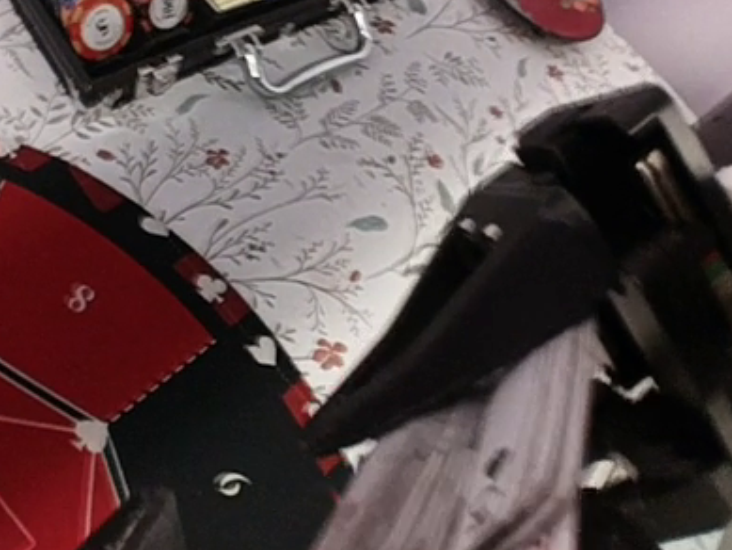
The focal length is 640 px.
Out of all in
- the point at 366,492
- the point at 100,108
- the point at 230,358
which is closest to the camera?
the point at 366,492

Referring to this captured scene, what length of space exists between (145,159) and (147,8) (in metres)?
0.089

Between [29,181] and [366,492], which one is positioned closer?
[366,492]

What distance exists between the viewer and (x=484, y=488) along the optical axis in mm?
98

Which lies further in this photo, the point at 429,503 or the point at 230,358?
the point at 230,358

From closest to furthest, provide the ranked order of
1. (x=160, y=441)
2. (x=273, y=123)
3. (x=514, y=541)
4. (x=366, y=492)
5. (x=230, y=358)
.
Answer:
(x=514, y=541) < (x=366, y=492) < (x=160, y=441) < (x=230, y=358) < (x=273, y=123)

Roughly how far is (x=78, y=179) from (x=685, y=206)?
0.928 ft

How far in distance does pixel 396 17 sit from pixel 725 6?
37.5 centimetres

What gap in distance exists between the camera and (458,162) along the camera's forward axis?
16.47 inches

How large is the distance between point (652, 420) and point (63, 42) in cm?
31.6

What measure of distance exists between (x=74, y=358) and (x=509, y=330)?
22.1 centimetres

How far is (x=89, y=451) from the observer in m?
0.259

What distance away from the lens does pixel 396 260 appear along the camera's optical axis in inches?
14.47

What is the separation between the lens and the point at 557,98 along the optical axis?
496 mm

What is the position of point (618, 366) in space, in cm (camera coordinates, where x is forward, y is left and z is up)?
(16.4, -6.8, -2.6)

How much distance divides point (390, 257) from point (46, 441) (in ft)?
0.689

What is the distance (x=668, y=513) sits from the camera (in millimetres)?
125

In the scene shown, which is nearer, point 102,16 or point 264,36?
point 102,16

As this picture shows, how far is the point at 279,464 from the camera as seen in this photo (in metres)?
0.293

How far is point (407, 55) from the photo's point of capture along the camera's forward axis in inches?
17.28

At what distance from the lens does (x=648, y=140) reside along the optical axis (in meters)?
0.112

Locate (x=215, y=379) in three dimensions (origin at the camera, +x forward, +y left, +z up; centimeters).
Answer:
(29.7, 7.1, -5.0)

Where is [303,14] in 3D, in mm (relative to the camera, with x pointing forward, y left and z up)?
(385, 40, 166)
